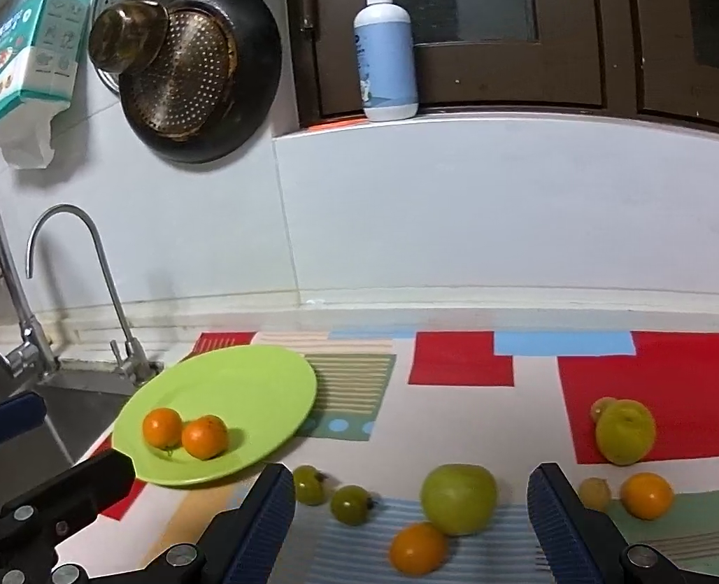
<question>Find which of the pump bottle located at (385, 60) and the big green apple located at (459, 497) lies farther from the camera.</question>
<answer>pump bottle</answer>
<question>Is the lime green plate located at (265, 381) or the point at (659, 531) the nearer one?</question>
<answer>point at (659, 531)</answer>
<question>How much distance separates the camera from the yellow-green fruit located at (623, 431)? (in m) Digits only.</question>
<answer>0.257</answer>
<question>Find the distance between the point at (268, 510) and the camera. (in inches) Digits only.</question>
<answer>3.7</answer>
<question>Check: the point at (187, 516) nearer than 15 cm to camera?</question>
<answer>no</answer>
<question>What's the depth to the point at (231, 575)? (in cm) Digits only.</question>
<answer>6.8</answer>
